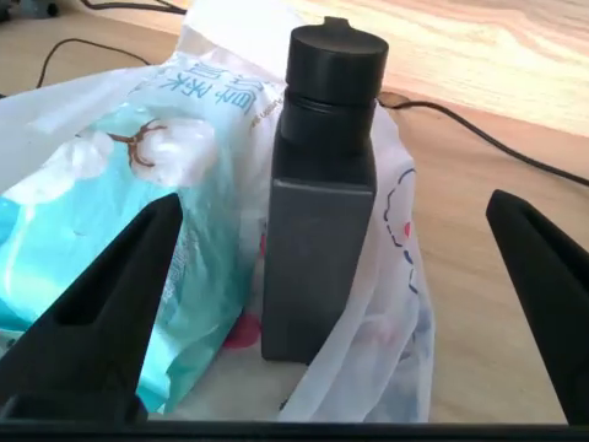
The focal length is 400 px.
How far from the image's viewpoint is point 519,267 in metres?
0.10

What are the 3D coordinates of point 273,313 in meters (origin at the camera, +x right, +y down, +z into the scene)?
(-0.008, 0.036, 0.155)

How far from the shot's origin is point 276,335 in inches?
6.41

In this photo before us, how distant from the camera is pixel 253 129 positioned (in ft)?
0.64

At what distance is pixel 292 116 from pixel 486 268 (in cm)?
18.6

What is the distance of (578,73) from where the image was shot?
16.09 inches

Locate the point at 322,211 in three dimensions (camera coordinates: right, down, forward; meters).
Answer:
(0.009, -0.003, 0.124)

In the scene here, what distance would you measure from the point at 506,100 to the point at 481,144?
123mm

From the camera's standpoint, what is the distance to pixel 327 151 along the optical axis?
0.12 metres

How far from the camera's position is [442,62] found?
46.3 cm

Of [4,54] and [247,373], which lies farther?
[4,54]

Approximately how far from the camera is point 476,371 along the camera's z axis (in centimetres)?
19.6

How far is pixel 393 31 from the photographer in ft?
1.53

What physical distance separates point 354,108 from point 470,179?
0.25 metres

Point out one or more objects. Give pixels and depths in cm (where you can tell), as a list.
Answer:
- tissue pack (77,233)
- bottle (317,246): 13.3 cm

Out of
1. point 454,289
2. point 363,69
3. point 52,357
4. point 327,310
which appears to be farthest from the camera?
point 454,289

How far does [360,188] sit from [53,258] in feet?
0.34

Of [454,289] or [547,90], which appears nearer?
[454,289]
